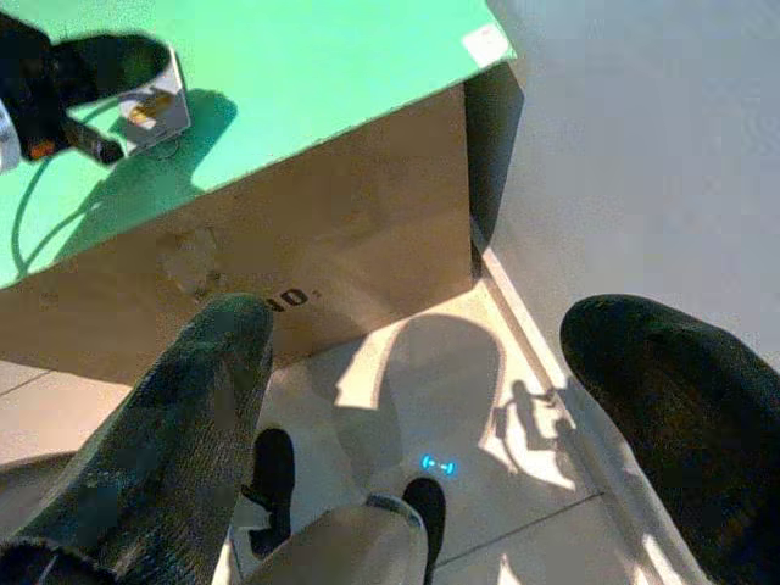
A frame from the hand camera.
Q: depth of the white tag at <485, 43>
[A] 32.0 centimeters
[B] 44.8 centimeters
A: [A]
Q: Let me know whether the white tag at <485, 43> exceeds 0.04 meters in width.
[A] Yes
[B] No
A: [B]
